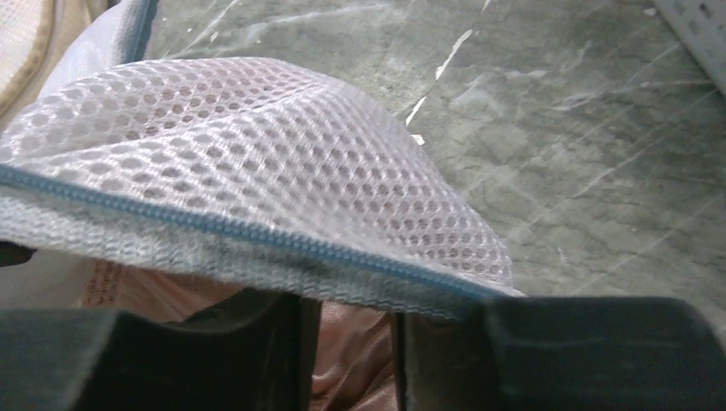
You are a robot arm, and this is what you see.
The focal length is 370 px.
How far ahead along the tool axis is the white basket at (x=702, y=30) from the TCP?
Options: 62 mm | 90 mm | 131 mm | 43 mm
62 mm
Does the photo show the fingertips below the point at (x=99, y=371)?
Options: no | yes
no
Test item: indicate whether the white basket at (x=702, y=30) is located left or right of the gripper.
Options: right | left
right
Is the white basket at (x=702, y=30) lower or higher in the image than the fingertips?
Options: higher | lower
higher
